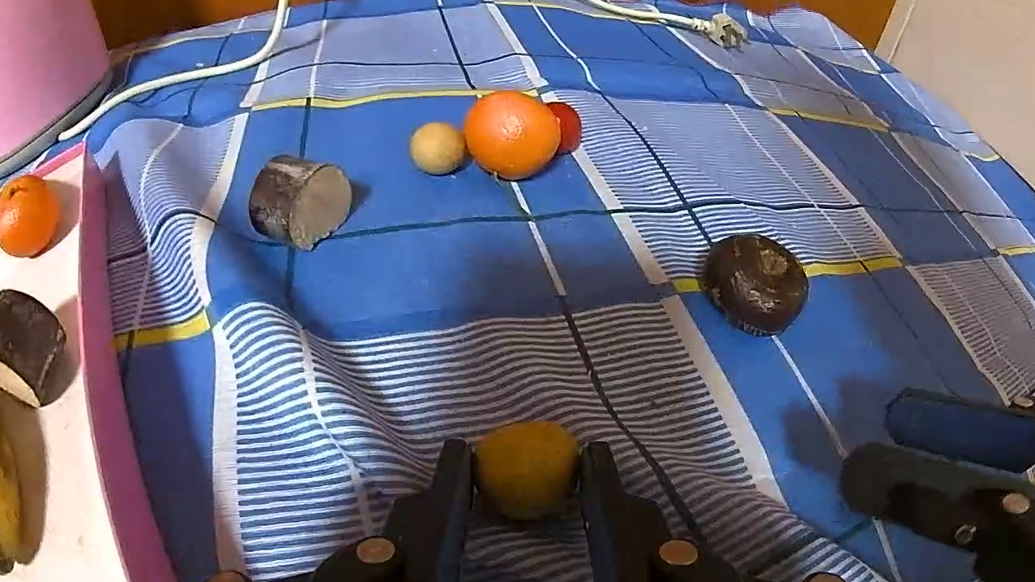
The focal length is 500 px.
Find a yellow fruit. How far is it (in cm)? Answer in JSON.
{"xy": [528, 466], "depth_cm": 11.3}
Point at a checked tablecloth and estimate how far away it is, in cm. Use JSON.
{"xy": [382, 279], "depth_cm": 16.9}
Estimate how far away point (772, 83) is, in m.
0.35
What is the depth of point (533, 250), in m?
0.19
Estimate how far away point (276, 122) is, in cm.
22.1
